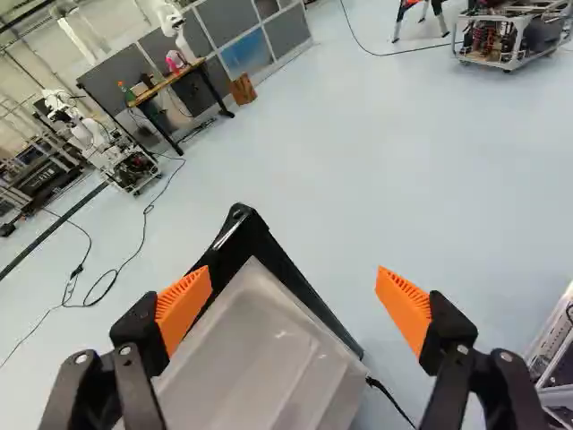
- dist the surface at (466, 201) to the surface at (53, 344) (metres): 2.80
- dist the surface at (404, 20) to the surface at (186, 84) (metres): 3.21
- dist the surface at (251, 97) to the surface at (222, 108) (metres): 0.45
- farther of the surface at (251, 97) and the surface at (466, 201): surface at (251, 97)
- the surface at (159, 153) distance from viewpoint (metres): 3.18
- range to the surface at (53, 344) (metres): 1.48
